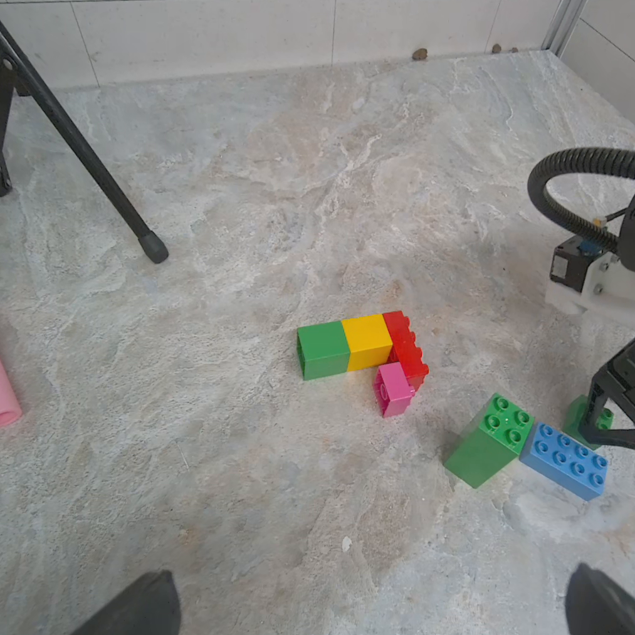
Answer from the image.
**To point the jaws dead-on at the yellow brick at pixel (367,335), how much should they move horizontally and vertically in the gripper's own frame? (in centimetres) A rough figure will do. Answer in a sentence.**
The alignment correction needed for the yellow brick at pixel (367,335) in the gripper's own frame is 1 cm left and 6 cm down.

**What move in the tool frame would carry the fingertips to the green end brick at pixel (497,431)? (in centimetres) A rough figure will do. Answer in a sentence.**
The fingertips will meet the green end brick at pixel (497,431) after a gripper-frame move of 8 cm right, 8 cm down and 16 cm forward.

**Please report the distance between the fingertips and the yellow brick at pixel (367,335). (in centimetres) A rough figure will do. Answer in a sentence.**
The distance from the fingertips to the yellow brick at pixel (367,335) is 27 cm.

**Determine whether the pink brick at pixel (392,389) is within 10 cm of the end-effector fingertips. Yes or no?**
No

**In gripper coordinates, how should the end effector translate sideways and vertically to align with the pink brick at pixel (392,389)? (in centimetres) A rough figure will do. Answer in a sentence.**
To center the pink brick at pixel (392,389) on the tool axis, the gripper moves 1 cm right and 9 cm down.

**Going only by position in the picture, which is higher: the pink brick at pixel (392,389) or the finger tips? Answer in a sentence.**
The pink brick at pixel (392,389) is higher in the picture.

